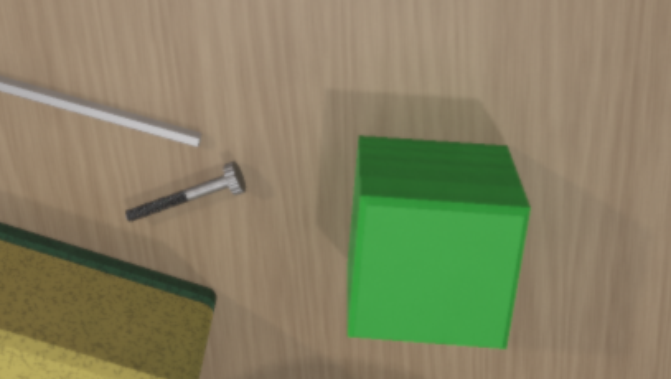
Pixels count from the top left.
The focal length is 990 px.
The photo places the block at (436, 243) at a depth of 7.3 inches.
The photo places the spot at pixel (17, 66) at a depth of 8.1 inches.
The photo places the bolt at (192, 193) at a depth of 8.3 inches.
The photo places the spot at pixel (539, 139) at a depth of 8.3 inches.
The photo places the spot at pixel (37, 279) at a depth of 8.1 inches.
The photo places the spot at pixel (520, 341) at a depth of 9.2 inches.
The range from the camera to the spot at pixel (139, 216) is 8.4 inches.
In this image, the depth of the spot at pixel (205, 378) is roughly 9.4 inches.
